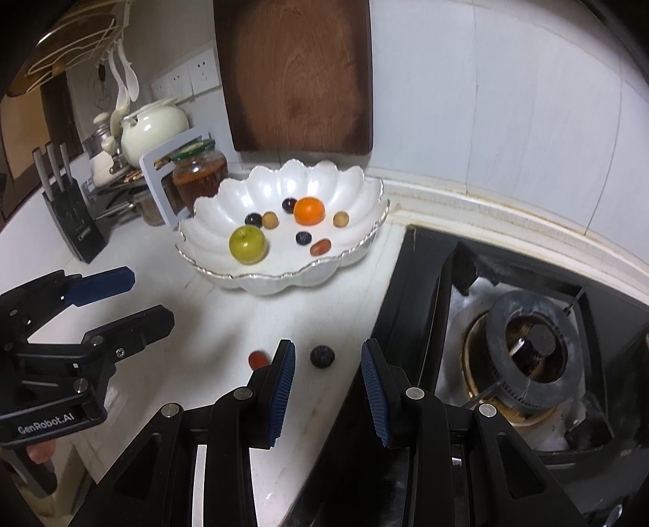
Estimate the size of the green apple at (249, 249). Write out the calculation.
True span ~ 4.8 cm
Edge pixels: (241, 226), (254, 263)
Apparent span = sqrt((254 - 241)**2 + (263 - 226)**2) = 39 px
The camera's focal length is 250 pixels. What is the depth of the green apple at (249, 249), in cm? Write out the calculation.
Distance from the camera = focal length * true span / apparent span = 250 * 4.8 / 39 = 30.8 cm
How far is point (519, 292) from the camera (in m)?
0.191
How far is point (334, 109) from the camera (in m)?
0.297
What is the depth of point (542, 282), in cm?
20.0
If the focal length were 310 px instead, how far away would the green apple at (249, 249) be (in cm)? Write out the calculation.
Distance from the camera = focal length * true span / apparent span = 310 * 4.8 / 39 = 38.2 cm
